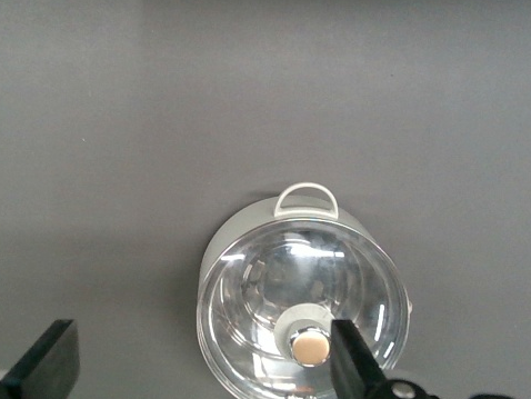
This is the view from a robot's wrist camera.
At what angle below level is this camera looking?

78 deg.

